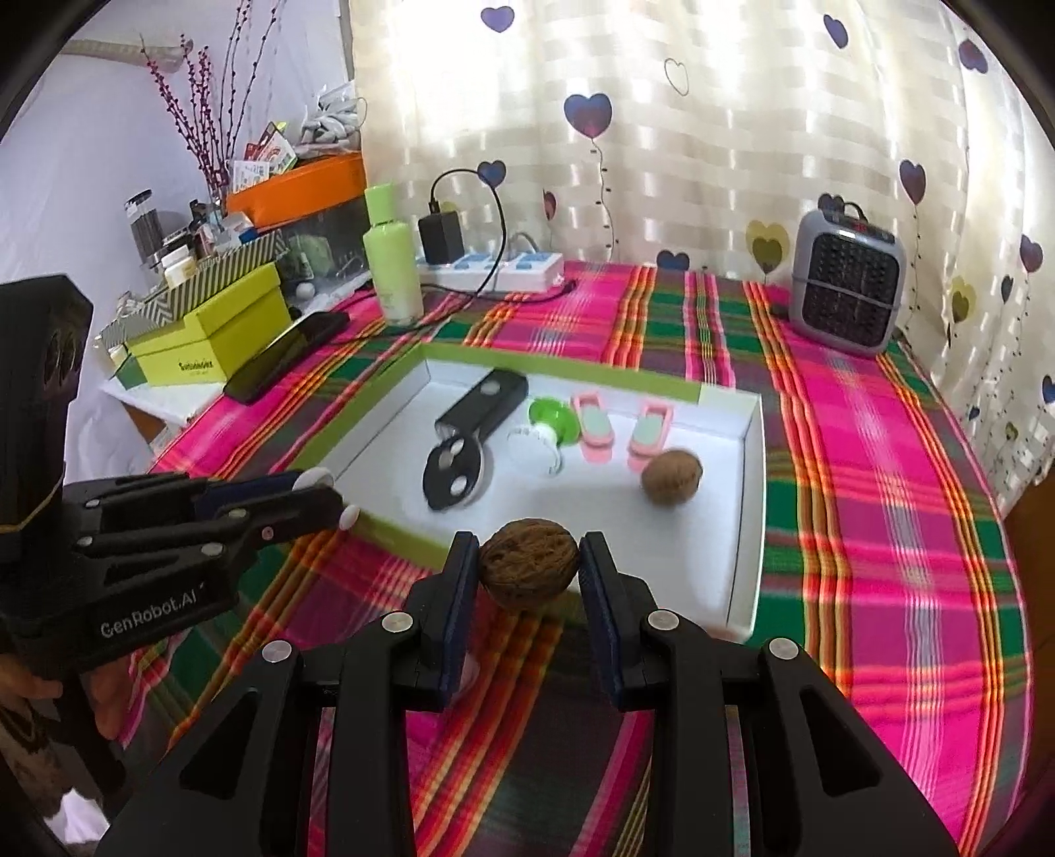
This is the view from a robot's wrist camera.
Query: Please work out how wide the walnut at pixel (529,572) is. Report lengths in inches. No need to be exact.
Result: 1 in
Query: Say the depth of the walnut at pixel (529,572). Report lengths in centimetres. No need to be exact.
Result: 10 cm
